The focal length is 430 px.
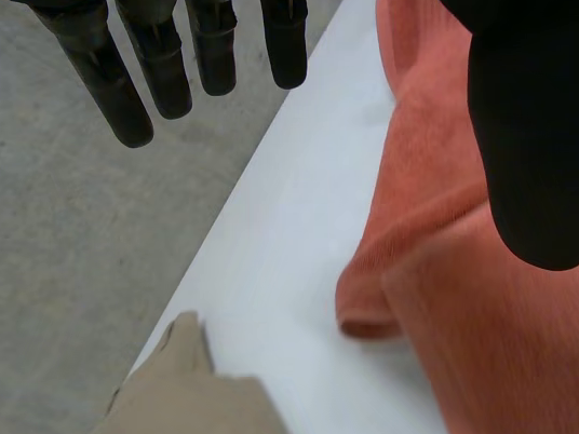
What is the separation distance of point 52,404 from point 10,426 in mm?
58

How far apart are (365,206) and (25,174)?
48.3 cm

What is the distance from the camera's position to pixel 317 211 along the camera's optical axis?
1.550 feet

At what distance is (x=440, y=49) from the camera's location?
1.412 ft

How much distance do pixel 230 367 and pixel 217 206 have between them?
34.6 centimetres

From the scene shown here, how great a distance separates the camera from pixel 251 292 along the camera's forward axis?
49.5cm

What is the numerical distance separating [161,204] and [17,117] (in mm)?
228

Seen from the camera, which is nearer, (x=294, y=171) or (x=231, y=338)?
(x=231, y=338)

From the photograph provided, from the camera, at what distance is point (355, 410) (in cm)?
29.6

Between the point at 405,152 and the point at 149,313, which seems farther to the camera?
the point at 149,313

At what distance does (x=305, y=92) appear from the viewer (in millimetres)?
705

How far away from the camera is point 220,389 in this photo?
0.379 meters

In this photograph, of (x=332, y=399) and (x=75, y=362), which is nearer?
(x=332, y=399)

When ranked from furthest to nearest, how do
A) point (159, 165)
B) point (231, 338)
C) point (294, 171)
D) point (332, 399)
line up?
point (159, 165) > point (294, 171) > point (231, 338) > point (332, 399)

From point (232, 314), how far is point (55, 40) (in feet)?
1.501

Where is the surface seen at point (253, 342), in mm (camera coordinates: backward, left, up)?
(-435, 37, -130)

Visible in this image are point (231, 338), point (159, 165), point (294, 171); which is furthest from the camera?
point (159, 165)

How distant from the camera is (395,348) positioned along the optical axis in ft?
0.977

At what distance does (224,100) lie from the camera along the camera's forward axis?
0.723m

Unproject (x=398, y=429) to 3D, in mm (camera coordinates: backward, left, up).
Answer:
(-264, -69, -135)

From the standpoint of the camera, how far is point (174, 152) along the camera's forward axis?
0.691m

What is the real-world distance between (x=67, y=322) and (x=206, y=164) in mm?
326

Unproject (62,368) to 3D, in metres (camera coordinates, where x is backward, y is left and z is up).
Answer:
(-0.636, 0.344, -0.230)
